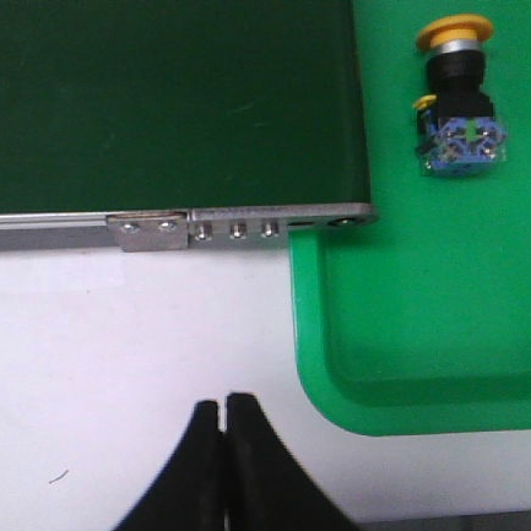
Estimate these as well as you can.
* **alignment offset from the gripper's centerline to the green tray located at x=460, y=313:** Right 12.1cm; down 5.4cm.
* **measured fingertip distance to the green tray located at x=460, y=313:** 22.7cm.
